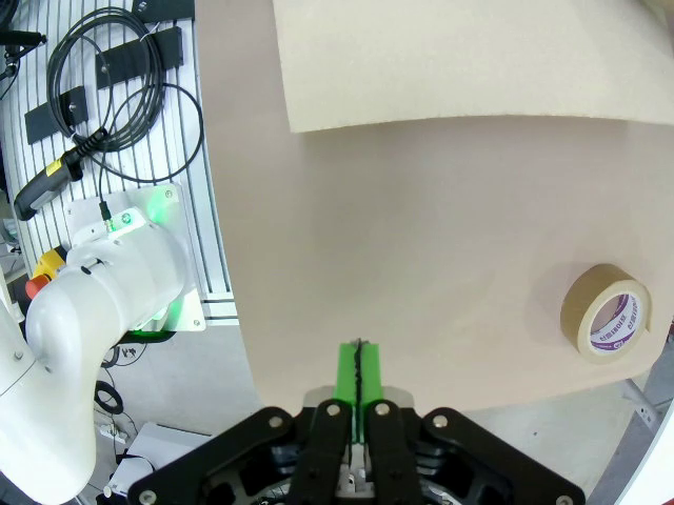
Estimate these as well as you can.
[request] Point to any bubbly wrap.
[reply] Bubbly wrap not visible
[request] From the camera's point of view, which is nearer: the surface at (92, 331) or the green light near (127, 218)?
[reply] The surface at (92, 331)
